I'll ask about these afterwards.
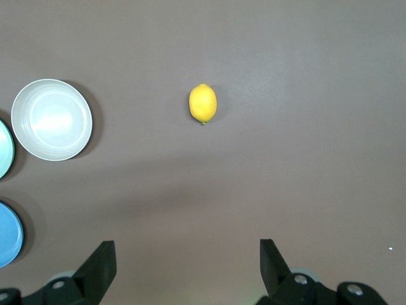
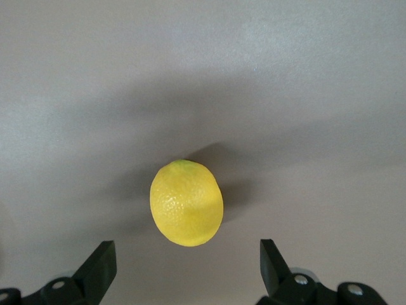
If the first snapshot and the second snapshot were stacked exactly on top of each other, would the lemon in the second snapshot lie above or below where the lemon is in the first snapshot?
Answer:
below
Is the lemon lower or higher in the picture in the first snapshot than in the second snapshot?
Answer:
higher
